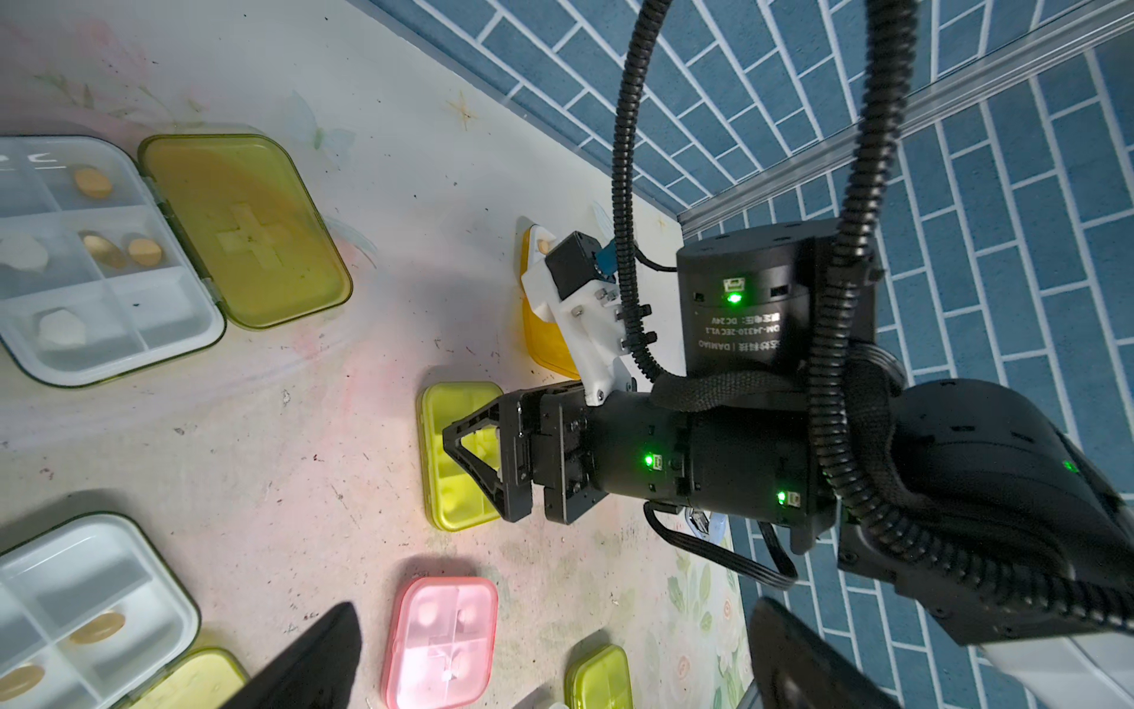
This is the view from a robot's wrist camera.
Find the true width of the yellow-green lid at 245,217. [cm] The width across the yellow-green lid at 245,217 works out to 7.3 cm.
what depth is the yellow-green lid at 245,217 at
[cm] The camera is separated from the yellow-green lid at 245,217 by 22.6 cm.
